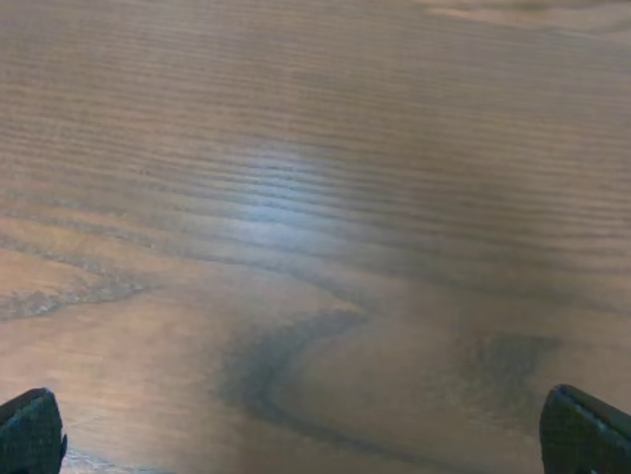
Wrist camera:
[request] Give me the depth of the spot at (106, 72). Answer in a sentence.
[reply] The range from the camera to the spot at (106, 72) is 22.5 cm.
[request] Estimate the distance between the camera and the spot at (578, 28). Answer in a sentence.
[reply] In this image, the depth of the spot at (578, 28) is roughly 28.4 cm.
[request] I'd like the distance from the camera to the spot at (165, 26). Answer in a sentence.
[reply] The spot at (165, 26) has a depth from the camera of 24.2 cm.
[request] How far into the scene is the spot at (113, 22), counting from the camera? Answer in a sentence.
[reply] As far as I can tell, the spot at (113, 22) is 23.9 cm from the camera.
[request] From the camera's point of view, which is nearer: the spot at (45, 326) or the spot at (116, 97)? Answer in a sentence.
[reply] Comparing the spot at (45, 326) with the spot at (116, 97), the nearer to the camera is the spot at (45, 326).
[request] Is distance camera to the spot at (431, 210) smaller than 9.9 cm? Yes or no?
[reply] no
[request] The spot at (45, 326) from the spot at (106, 72), distance? Answer in a sentence.
[reply] Going straight from the spot at (45, 326) to the spot at (106, 72) covers 12.0 cm.
